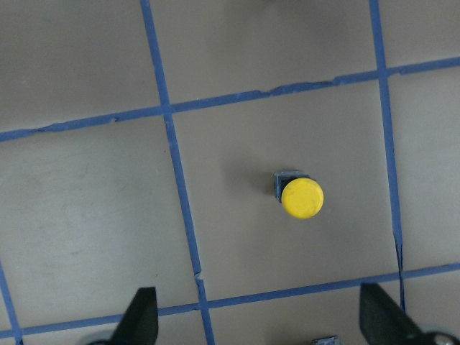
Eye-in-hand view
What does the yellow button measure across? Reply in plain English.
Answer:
About 3.7 cm across.
